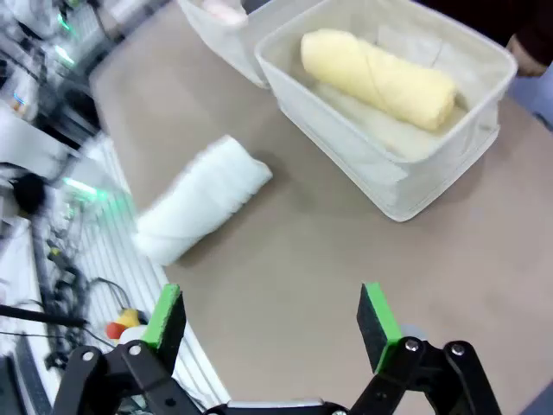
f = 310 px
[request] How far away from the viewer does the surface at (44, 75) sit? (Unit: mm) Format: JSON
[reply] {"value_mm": 1441}
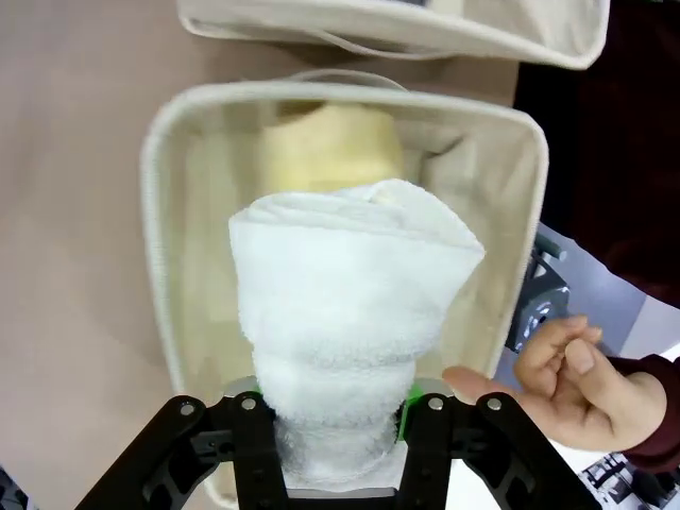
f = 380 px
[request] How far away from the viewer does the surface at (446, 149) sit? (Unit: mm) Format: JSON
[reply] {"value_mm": 286}
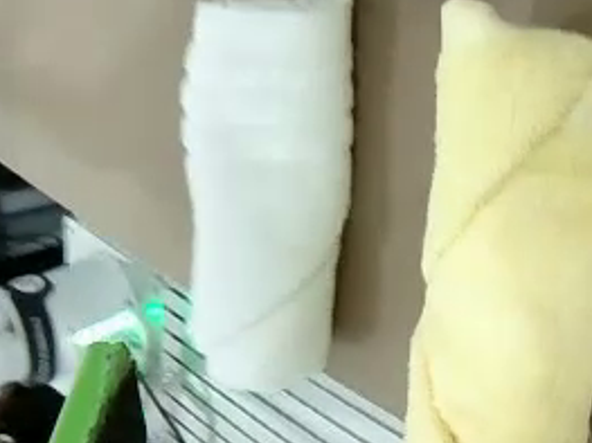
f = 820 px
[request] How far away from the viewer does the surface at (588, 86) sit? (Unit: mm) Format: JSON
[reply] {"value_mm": 258}
